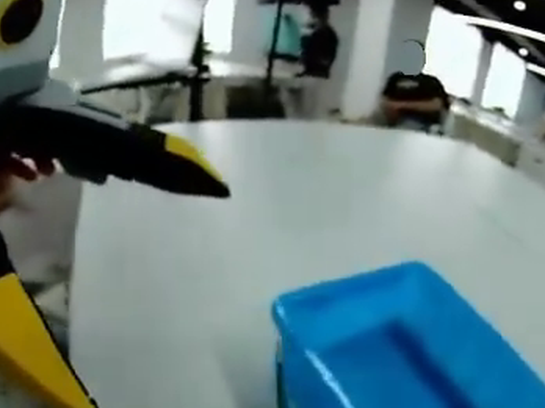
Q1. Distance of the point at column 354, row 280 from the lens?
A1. About 0.194 meters

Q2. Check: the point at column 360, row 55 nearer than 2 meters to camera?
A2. No

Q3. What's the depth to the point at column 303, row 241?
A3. About 0.321 meters

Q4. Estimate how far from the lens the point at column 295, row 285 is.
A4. About 0.261 meters

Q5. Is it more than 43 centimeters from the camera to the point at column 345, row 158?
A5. Yes

